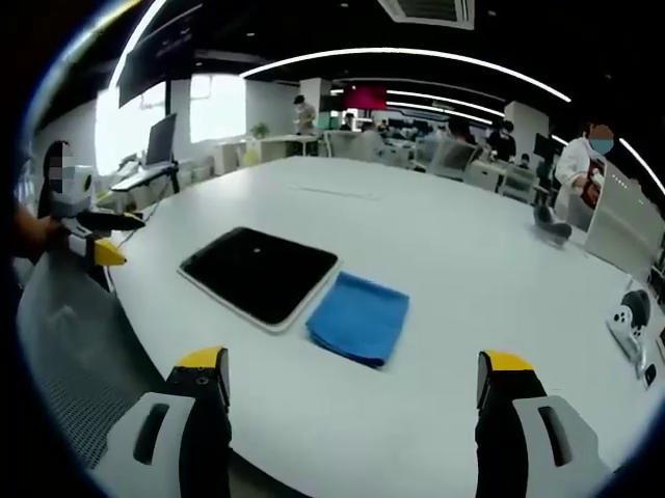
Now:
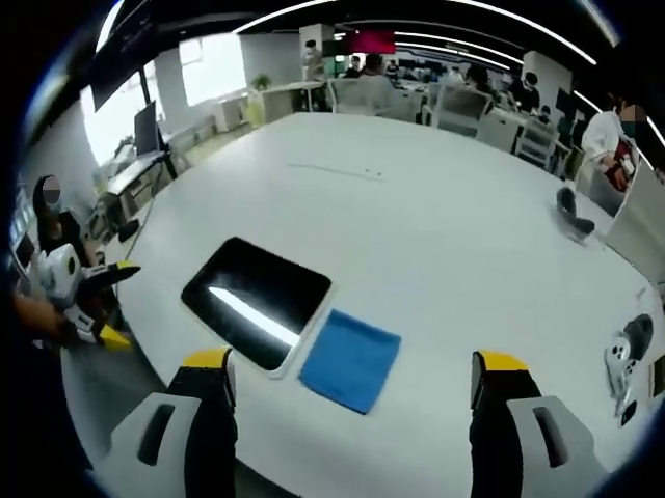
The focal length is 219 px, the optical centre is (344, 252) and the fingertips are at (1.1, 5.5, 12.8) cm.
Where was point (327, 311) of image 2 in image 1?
[334, 278]
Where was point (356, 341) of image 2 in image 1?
[366, 299]
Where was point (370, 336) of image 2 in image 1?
[380, 295]
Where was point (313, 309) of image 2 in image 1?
[319, 278]
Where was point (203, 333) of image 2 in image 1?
[200, 295]
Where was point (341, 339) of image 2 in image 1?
[350, 297]
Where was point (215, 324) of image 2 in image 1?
[214, 286]
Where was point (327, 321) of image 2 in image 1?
[335, 283]
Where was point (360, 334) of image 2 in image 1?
[369, 293]
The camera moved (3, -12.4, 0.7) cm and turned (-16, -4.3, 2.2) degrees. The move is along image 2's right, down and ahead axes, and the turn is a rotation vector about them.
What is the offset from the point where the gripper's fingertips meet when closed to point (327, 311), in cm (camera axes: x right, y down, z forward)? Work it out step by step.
In image 1: (334, 278)
Lens distortion: small
With the camera's turn undone = (334, 278) rotated by (16, 4.3, -2.2) degrees = (350, 216)
Disparity in y = 216 - 311 = -95 px
Pixels from centre = 216 - 252 = -36 px
Depth = (focal length * move down - pixels from centre * move ahead) / disparity = (219 * (-12.4) - (-36) * 0.7) / (-95) = (-2715.6 - (-25.2)) / (-95) = -2690.4 / (-95) = 28.3 cm
Right of the camera ≈ -2.3 cm
Down from the camera ≈ 7.8 cm
From the fingertips = (right, down, depth) - fingertips = (-2.3, 7.8, 28.3) - (1.1, 5.5, 12.8) = (-3.4, 2.3, 15.5) cm
Between the fingers? no
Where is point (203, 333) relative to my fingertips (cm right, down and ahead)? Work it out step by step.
In image 1: (200, 295)
Lens distortion: too large to triangulate
Depth ≈ 25.7 cm
Right of the camera ≈ -20.9 cm
Down from the camera ≈ 11.9 cm
From the fingertips = (right, down, depth) - fingertips = (-20.9, 11.9, 25.7) - (1.1, 5.5, 12.8) = (-22.0, 6.4, 12.9) cm
Between the fingers? no
